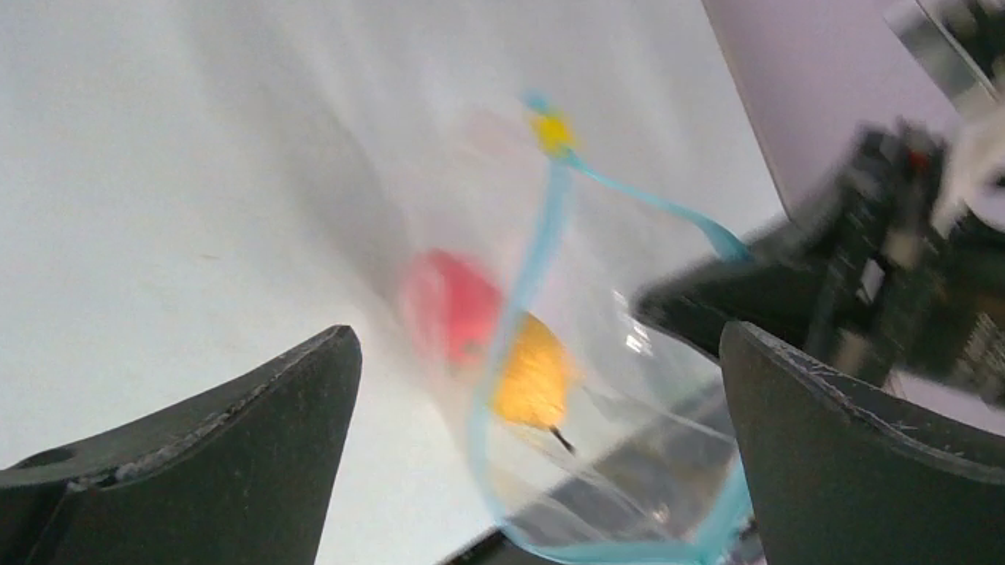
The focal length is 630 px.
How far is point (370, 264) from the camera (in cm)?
43.8
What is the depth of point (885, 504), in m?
0.08
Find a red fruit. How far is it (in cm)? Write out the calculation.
Position in the image: (452, 298)
Edge pixels: (432, 354), (464, 257)
Size in pixels = √((464 - 432)² + (354 - 257)²) = 102 px
Real size ≈ 7.6 cm
Distance from the camera = focal length · real size / size in pixels = 630 · 7.6 / 102 = 46.9 cm
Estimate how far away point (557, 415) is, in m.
0.42
